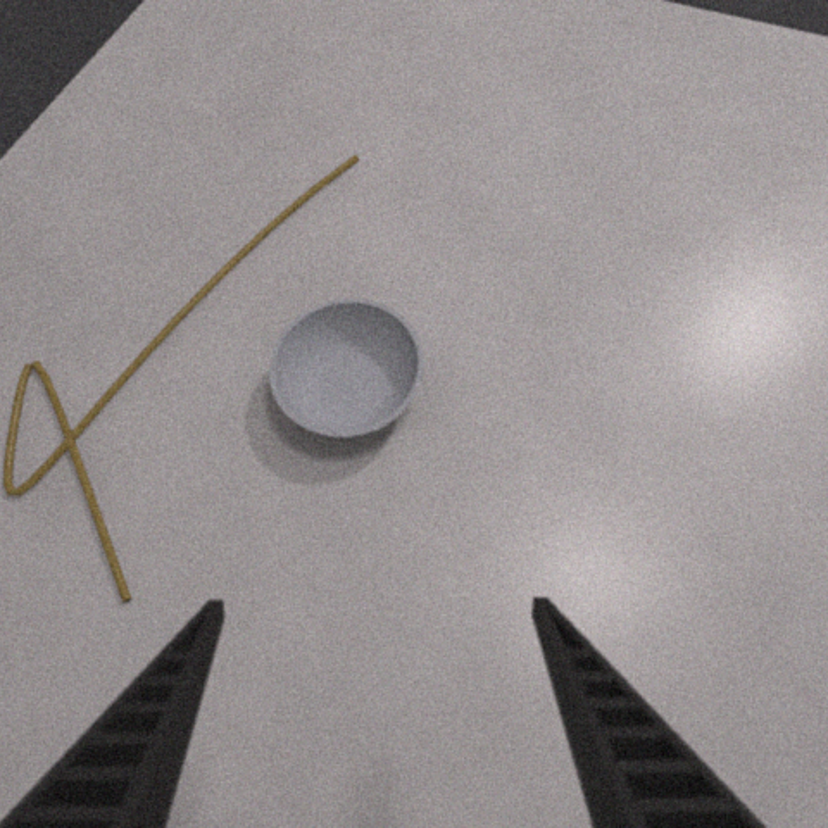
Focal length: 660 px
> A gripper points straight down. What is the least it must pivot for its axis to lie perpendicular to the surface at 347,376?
~0 degrees
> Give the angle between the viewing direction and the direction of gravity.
~24 degrees
